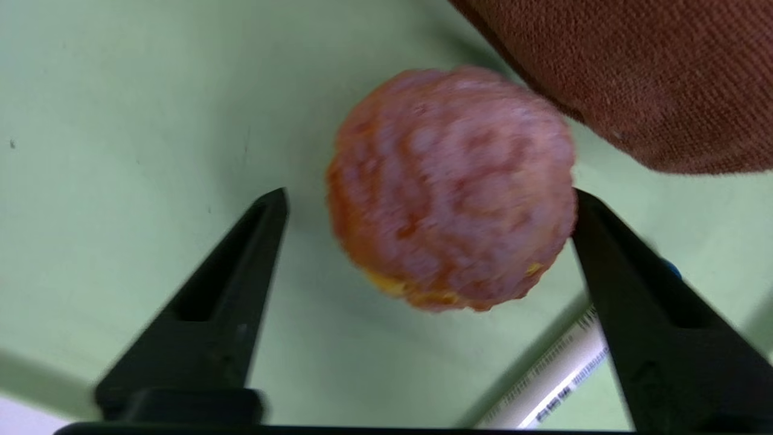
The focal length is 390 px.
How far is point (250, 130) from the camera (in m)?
0.14
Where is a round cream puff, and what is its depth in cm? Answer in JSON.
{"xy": [453, 186], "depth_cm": 8.9}
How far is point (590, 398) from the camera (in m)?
0.17
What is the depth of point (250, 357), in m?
0.09
